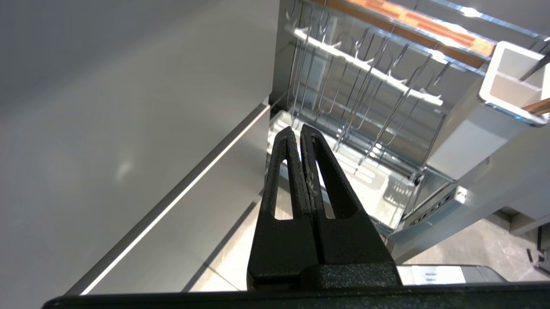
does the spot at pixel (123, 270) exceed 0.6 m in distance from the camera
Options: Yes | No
No
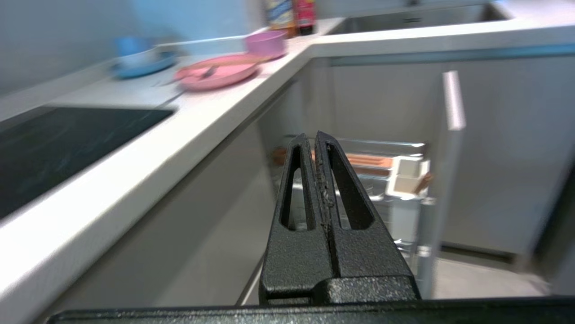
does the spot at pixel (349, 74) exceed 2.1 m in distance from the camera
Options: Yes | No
No
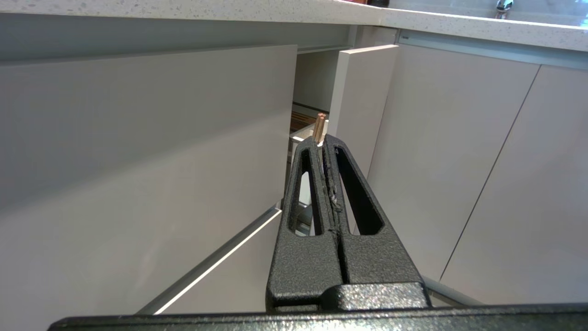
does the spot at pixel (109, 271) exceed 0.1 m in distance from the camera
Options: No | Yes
Yes
